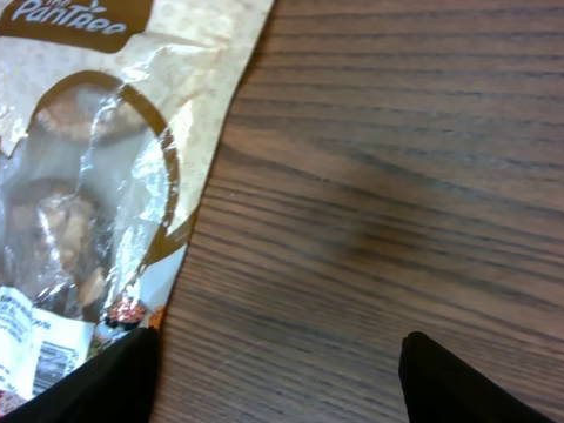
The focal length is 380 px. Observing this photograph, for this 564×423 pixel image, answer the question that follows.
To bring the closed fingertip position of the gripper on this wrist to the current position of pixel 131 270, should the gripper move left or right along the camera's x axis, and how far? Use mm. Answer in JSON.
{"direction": "left", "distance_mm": 60}

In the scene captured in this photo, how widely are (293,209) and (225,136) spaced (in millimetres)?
42

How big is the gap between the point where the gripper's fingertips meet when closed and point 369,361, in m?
0.063

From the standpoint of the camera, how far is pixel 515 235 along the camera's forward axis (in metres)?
0.131

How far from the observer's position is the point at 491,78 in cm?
13.4

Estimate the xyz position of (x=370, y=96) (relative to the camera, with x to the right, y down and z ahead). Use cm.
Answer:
(3.4, -4.4, 14.4)

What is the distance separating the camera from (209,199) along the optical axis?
0.528 ft

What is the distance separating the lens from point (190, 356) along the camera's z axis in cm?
16.2

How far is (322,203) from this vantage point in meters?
0.149

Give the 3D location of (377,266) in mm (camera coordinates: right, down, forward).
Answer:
(36, 20, 143)

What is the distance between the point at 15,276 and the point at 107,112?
75 mm

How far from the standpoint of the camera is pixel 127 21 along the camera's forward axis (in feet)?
0.477

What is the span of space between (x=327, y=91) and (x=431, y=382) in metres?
0.110

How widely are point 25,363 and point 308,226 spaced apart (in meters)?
0.123

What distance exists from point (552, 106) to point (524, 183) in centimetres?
2.8

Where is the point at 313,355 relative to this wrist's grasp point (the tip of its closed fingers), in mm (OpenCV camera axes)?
(12, 22, 54)

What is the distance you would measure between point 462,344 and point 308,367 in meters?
0.057

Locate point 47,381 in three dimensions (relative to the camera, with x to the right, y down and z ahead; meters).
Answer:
(-0.090, 0.065, 0.145)

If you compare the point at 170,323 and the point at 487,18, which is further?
the point at 170,323

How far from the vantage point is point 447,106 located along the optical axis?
138mm

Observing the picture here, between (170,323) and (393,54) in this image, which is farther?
(170,323)

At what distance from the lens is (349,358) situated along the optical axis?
0.145 m

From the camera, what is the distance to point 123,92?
14.4 centimetres

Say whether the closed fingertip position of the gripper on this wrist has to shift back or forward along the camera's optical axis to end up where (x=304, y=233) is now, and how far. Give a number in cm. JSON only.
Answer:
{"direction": "forward", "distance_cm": 5.5}

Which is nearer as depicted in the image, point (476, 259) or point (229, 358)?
point (476, 259)
